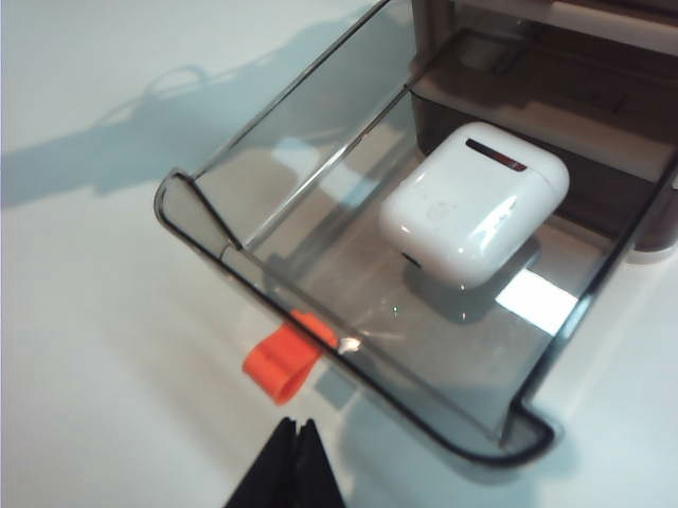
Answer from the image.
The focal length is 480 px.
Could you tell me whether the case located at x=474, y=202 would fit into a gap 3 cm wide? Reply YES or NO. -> NO.
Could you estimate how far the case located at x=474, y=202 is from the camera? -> 14.4 cm.
